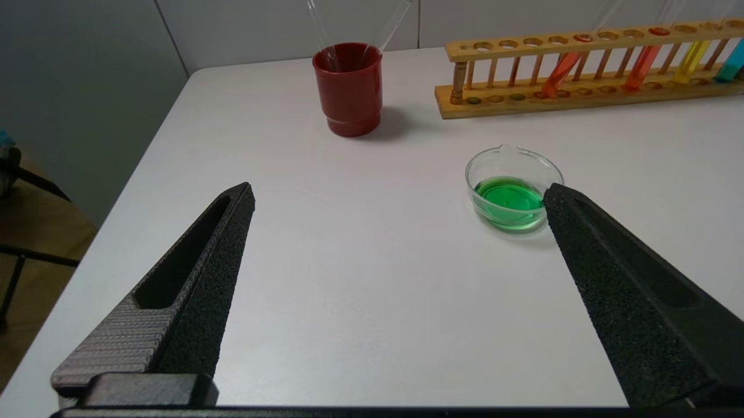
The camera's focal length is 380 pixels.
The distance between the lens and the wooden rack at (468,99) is 50.0 cm.
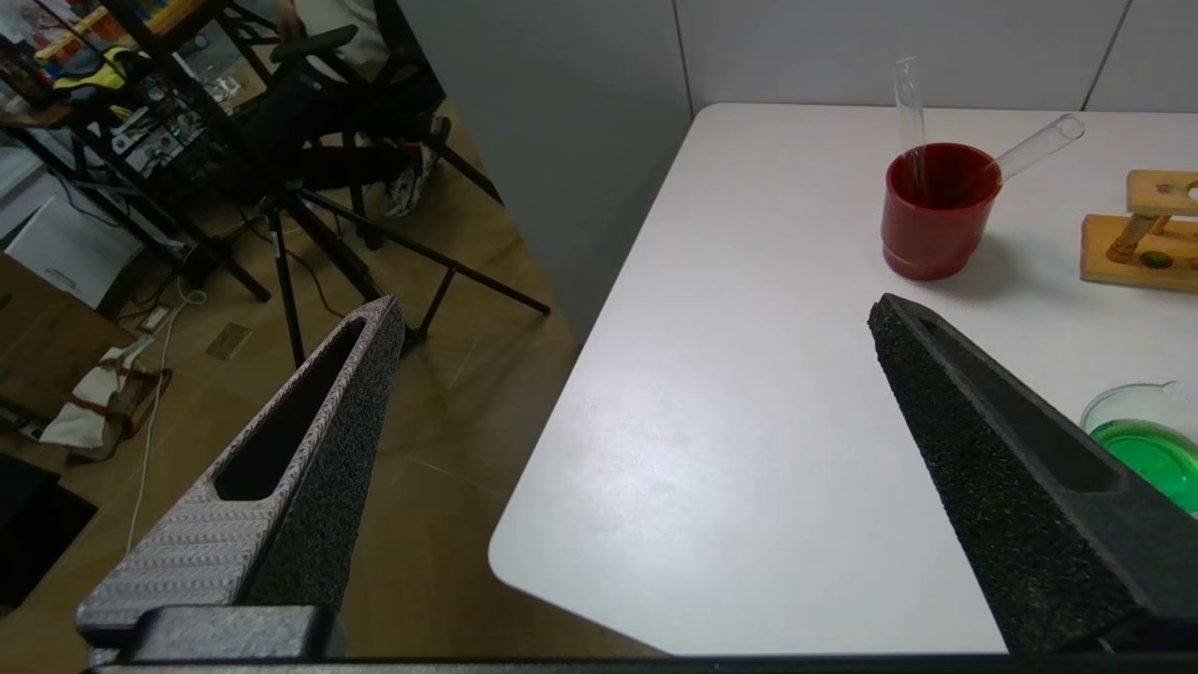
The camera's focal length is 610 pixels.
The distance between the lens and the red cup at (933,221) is 46.7 cm.
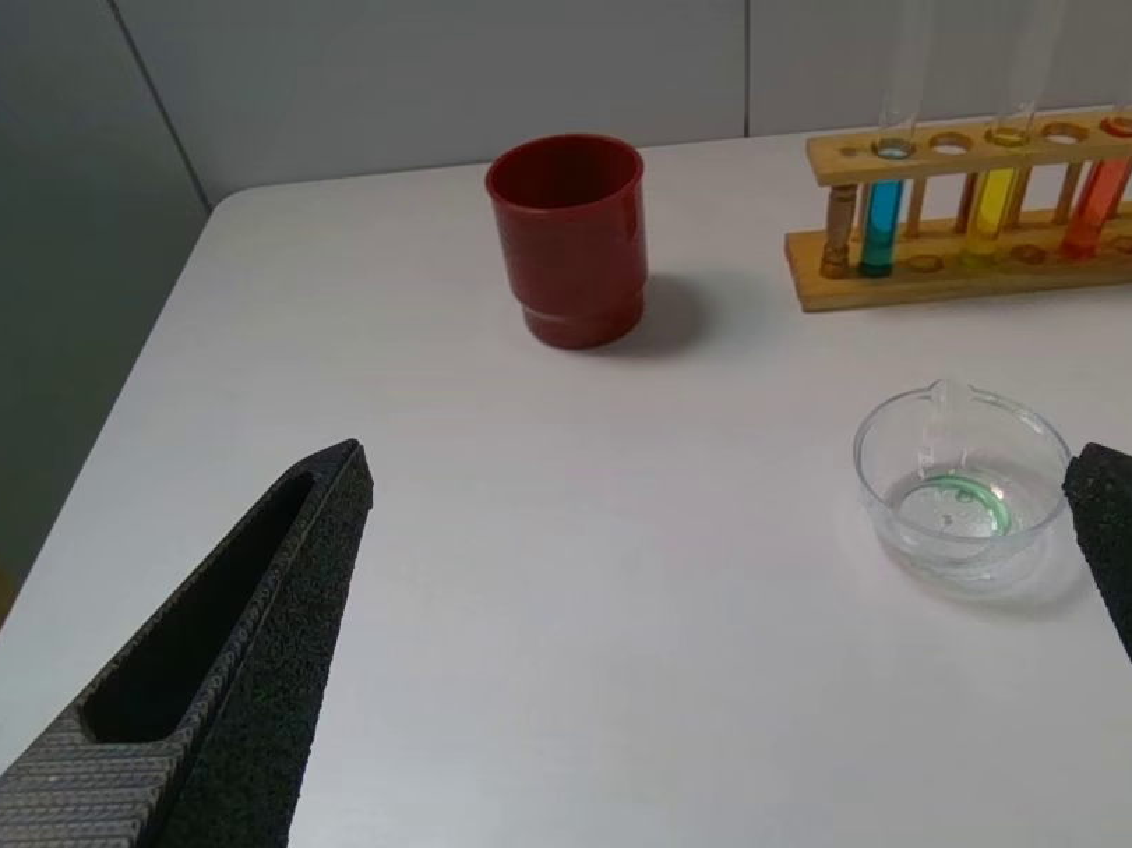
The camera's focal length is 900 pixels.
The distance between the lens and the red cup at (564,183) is 50.2 cm.
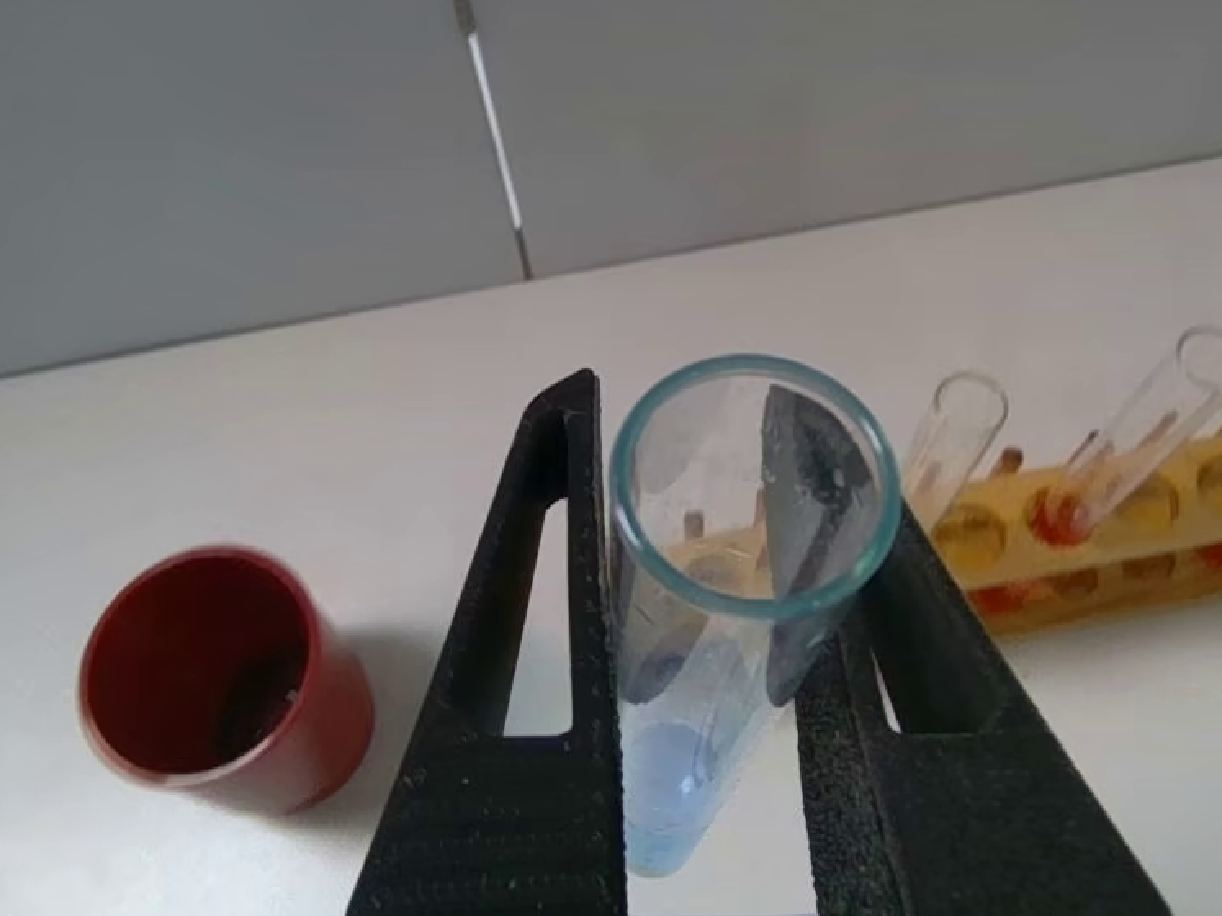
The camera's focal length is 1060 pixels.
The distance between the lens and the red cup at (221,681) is 42.6 cm.
